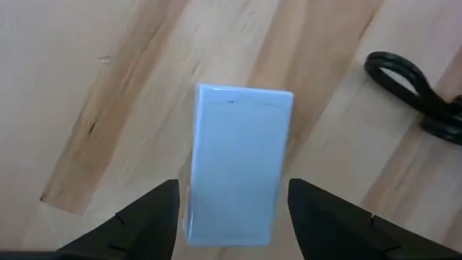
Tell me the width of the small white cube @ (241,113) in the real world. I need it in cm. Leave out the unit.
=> 3.4
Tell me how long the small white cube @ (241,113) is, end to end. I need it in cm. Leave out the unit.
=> 5.9
